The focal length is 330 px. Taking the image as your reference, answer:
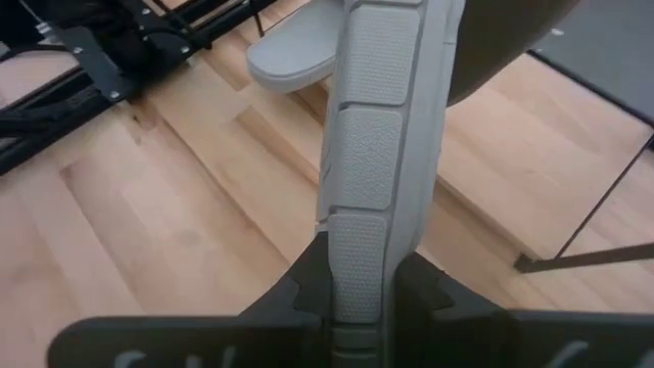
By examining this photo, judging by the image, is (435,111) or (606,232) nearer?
(435,111)

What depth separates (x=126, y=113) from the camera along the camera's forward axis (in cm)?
42.8

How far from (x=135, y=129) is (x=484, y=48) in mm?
417

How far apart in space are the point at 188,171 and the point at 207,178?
0.03 metres

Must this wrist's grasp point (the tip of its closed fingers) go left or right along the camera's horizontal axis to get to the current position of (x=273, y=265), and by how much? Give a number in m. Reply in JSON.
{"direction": "left", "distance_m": 0.064}

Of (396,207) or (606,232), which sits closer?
(396,207)

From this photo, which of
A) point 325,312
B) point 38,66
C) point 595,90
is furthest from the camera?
point 38,66

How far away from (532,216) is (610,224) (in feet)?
0.27

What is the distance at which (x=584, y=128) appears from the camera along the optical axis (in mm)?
345

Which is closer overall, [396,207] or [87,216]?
[396,207]

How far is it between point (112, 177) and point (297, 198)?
8.86 inches

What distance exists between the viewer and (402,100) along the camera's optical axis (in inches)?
3.07

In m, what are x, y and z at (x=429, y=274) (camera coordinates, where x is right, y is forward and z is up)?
(0.024, 0.075, -0.020)

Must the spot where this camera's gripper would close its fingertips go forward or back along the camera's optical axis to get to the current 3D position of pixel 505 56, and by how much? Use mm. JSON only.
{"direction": "forward", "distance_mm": 36}

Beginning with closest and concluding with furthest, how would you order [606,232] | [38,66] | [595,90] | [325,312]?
[325,312]
[606,232]
[595,90]
[38,66]

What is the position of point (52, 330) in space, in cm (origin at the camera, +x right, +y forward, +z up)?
(-26.9, 32.3, -14.3)

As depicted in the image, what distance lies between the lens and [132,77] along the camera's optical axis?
1.401 ft

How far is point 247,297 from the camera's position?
32.8 centimetres

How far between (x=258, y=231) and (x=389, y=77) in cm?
30.2

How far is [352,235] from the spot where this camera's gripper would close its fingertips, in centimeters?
3.3

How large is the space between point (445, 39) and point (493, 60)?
0.08 m

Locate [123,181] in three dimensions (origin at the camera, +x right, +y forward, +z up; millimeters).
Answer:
(-239, 388, 5)

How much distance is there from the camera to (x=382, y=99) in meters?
0.08

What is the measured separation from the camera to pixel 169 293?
33.3 cm

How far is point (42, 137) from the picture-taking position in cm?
40.5

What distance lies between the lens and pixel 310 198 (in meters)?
0.37

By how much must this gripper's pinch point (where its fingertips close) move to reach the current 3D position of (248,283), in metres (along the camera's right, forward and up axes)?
(-0.088, 0.225, -0.080)
